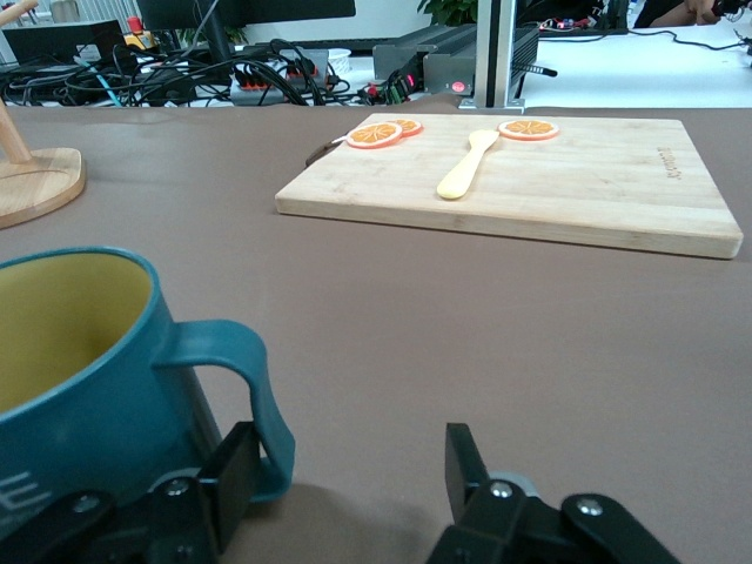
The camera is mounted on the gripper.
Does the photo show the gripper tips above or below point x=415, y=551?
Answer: above
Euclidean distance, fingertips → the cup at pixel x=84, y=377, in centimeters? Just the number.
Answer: 9.3
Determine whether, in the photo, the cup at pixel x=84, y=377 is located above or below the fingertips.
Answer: above
